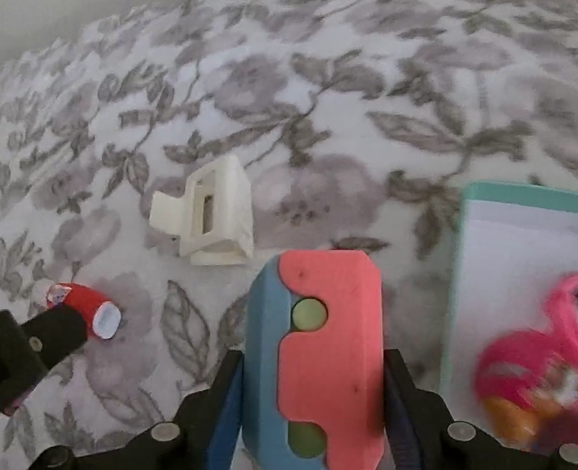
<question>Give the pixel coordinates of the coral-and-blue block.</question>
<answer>(317,363)</answer>
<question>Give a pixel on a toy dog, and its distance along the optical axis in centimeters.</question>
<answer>not found</answer>
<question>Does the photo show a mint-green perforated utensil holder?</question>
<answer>no</answer>
